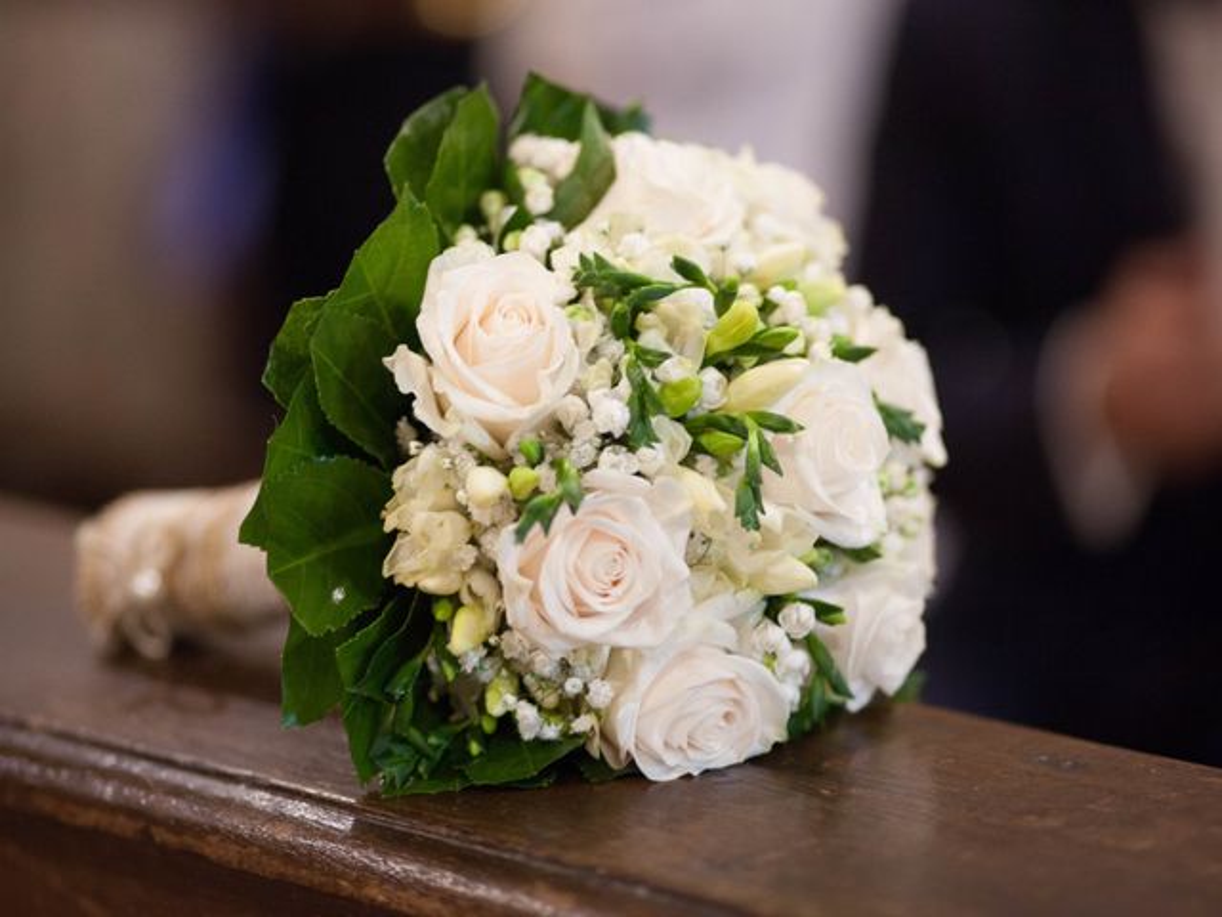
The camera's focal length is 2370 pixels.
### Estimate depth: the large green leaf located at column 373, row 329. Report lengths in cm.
74.0 cm

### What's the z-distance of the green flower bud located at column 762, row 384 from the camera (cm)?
73.1 cm

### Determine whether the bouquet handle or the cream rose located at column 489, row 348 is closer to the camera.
The cream rose

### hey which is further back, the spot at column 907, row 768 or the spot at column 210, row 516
The spot at column 210, row 516

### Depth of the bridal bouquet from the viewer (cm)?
70.9 cm

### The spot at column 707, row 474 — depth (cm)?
72.7 cm

